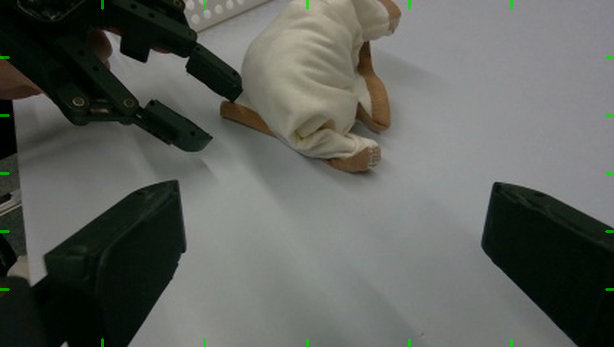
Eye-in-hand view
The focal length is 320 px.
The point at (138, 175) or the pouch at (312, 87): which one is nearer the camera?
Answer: The closer one is the pouch at (312, 87).
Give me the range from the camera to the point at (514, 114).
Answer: 19.7 cm, roughly.
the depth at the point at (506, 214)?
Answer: About 8.3 cm from the camera.
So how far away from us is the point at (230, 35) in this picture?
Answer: I'd say 32.8 cm.
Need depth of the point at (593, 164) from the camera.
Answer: I'd estimate 16.6 cm.
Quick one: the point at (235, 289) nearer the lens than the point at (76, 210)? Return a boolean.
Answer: true
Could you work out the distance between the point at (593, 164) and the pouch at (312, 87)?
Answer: Estimated: 15.5 cm.
